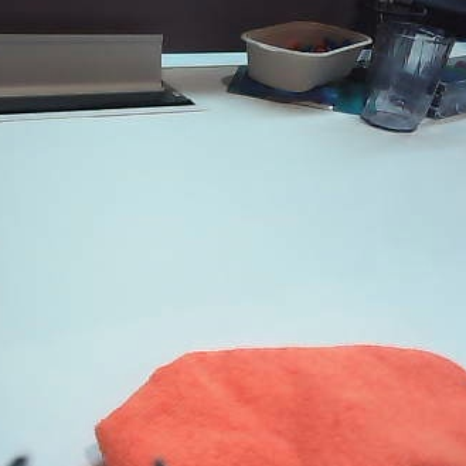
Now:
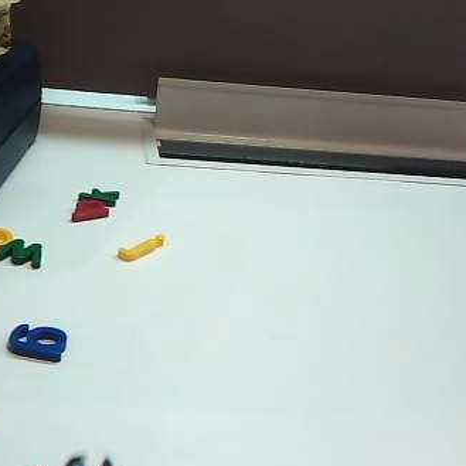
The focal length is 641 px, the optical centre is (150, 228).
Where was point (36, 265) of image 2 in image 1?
out of view
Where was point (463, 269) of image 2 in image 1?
[136, 189]
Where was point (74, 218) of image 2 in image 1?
out of view
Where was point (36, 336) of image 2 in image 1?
out of view
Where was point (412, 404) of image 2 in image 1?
[72, 321]
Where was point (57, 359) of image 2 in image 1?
out of view
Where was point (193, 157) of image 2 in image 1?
out of view
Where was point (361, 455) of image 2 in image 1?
[16, 380]
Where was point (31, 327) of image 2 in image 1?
out of view
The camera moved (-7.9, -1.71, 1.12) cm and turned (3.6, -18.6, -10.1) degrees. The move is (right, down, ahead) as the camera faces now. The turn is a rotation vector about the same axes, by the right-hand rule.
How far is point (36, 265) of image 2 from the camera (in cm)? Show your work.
Match in image 1: out of view, so can't triangulate
Estimated depth ≈ 43.2 cm
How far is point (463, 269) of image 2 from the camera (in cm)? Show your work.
Match in image 1: (136, 189)
Lens distortion: small
With the camera's turn undone = (136, 189) rotated by (-3.6, 18.6, 10.1) degrees = (353, 246)
Disparity in x = 353 - 463 = -110 px
Pixels from centre = 353 - 150 = 203 px
Depth = (focal length * move right - pixels from centre * move ahead) / disparity = (641 * (-7.9) - 203 * 1.12) / (-110) = (-5063.9 - 227.36) / (-110) = -5291.26 / (-110) = 48.1 cm
